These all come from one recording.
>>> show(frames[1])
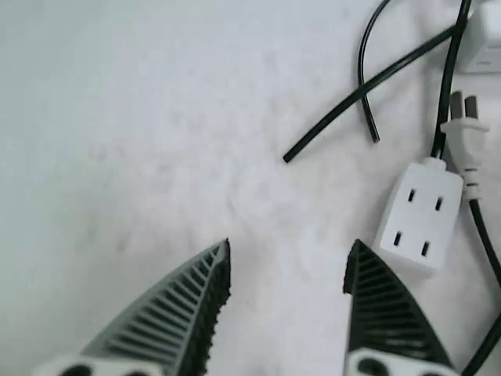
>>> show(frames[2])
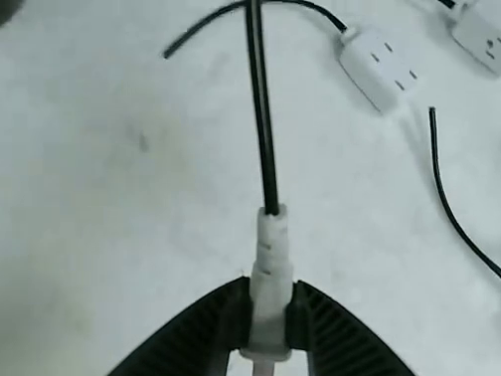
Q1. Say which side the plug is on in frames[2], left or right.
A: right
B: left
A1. A: right

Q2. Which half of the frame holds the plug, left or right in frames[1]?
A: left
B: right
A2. B: right

